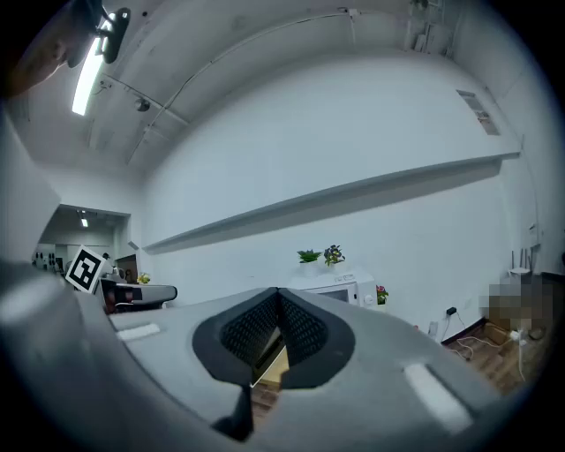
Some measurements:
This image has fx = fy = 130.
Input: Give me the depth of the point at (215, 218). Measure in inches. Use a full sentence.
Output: The estimated depth of the point at (215, 218) from the camera is 41.4 inches.
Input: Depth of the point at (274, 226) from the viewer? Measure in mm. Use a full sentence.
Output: The camera is separated from the point at (274, 226) by 1035 millimeters.
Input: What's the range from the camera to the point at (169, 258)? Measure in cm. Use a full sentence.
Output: In this image, the depth of the point at (169, 258) is roughly 158.7 centimeters.
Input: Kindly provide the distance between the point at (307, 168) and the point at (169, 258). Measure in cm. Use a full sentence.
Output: The straight-line distance between the point at (307, 168) and the point at (169, 258) is 214.5 centimeters.
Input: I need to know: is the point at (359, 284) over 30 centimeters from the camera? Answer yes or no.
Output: Yes.
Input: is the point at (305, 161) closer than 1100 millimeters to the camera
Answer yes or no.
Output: Yes.
